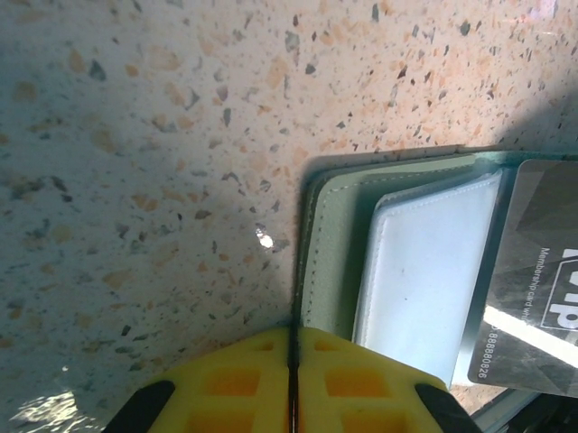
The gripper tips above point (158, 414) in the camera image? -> Yes.
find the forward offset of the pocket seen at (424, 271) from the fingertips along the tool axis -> Approximately 1.1 centimetres.
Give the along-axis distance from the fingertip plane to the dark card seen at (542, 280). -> About 2.7 centimetres.
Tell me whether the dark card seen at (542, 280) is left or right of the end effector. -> Looks like right.
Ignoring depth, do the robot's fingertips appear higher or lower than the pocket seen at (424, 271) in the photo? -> The robot's fingertips are lower in the photo.
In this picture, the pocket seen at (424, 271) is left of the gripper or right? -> Confirmed: right.
